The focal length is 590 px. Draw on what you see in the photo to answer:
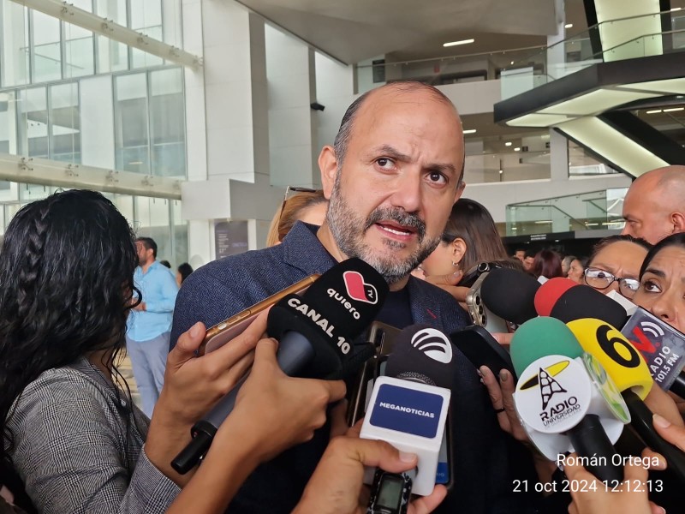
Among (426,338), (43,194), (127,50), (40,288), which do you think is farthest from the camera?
(127,50)

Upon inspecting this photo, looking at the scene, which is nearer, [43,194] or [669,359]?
[669,359]

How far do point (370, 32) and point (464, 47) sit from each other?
4.50 meters

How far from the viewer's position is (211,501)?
80 centimetres

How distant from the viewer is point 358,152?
4.54 feet

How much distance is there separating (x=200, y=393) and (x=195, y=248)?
1235 cm

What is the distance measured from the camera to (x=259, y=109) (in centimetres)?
1332

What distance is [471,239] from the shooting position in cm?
283

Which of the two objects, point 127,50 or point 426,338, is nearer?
point 426,338

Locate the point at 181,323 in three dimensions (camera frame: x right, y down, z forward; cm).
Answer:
(-35, 15, 130)

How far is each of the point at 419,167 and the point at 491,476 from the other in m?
0.75

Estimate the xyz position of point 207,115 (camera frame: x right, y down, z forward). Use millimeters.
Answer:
(-3006, -3159, 13172)

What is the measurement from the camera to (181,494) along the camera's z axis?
2.68ft

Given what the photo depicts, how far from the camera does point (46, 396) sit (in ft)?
4.23

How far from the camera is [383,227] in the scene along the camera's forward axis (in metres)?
1.34

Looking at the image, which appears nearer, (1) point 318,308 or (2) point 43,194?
(1) point 318,308

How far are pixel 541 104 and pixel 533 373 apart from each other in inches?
477

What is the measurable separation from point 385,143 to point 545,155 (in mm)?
16281

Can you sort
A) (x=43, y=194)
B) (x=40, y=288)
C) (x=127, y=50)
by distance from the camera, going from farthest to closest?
(x=127, y=50), (x=43, y=194), (x=40, y=288)

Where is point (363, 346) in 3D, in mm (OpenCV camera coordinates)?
(34, 144, 949)

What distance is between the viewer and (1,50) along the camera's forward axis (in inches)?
339

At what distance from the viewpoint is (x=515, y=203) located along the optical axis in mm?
15055

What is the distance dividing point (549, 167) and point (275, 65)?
797cm
